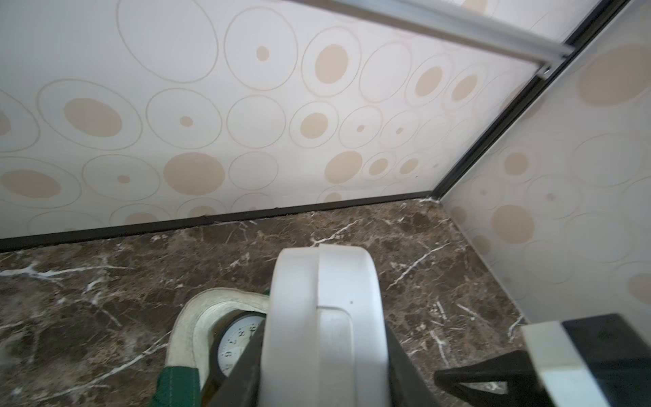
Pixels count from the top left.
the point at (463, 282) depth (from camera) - 59 centimetres
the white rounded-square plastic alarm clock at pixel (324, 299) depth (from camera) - 8 centimetres
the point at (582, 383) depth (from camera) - 11 centimetres
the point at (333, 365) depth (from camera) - 7 centimetres
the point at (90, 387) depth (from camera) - 31 centimetres
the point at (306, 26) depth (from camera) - 32 centimetres
